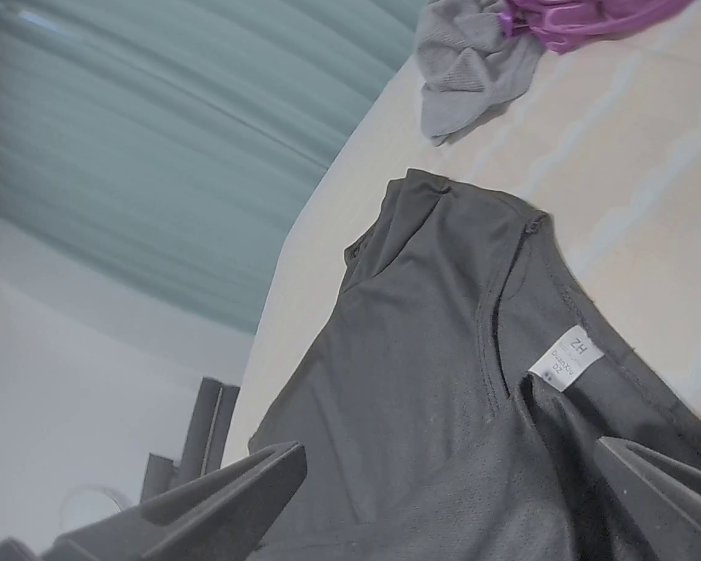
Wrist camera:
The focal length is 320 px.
**depth check: the spot at 380,232 vs the spot at 336,509, which is farther**
The spot at 380,232 sits farther back.

**What depth would a depth sensor at the camera report for the spot at 693,89? Measure in inches.**
It's roughly 3.4 inches from the lens.

**Can you tell how far the spot at 499,30 is from the camera? Measure in inches.**
That's 9.4 inches.

**How far is the spot at 678,364 away from the spot at 449,371? Measure in inches.**
4.9 inches or so.

**Depth estimate for the spot at 449,371, please. Measure in inches.**
Somewhere near 7.0 inches.

**In this picture, how far from the camera is the spot at 678,364? Measure in inches.**
The camera is 2.8 inches from the spot at 678,364.

**From this vantage point, how far off is the spot at 588,69? Measure in inches.**
I'd estimate 6.5 inches.

